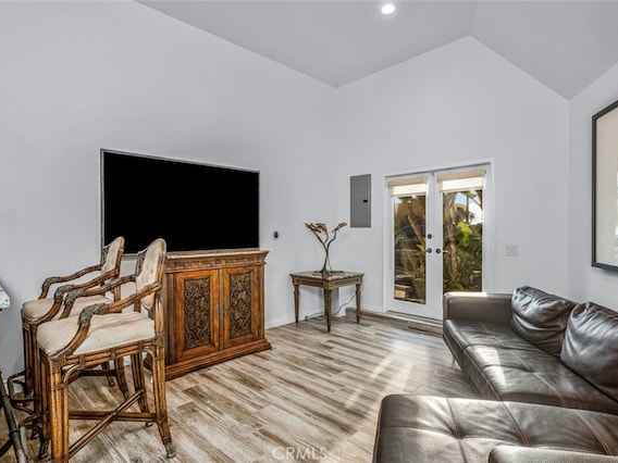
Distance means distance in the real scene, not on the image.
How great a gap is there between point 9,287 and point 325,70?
406 cm

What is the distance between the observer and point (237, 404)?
247cm

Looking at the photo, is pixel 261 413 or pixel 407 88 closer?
pixel 261 413

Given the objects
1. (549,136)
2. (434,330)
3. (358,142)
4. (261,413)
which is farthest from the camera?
(358,142)

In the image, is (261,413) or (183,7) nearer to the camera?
(261,413)

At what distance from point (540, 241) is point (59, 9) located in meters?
4.71

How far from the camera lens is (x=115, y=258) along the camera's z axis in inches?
98.7

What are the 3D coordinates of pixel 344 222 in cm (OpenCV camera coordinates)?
(52, -13, 507)

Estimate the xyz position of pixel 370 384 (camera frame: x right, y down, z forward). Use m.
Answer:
(0.49, 1.20, 2.75)

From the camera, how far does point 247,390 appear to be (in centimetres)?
269

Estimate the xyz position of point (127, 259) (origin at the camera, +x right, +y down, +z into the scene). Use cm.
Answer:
(-162, 25, 323)

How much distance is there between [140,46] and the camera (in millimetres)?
3335

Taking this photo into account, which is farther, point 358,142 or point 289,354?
point 358,142

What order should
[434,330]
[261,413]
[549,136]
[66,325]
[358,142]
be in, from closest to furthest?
[66,325], [261,413], [549,136], [434,330], [358,142]

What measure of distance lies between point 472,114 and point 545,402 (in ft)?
10.3

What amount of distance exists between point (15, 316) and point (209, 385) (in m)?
1.55

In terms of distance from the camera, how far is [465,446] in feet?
4.12

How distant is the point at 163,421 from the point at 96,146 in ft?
7.62

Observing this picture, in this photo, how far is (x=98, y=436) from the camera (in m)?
2.11

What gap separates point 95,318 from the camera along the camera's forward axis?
200 centimetres

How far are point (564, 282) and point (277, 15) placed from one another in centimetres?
381

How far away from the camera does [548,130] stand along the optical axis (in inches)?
131

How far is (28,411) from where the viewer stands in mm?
2144
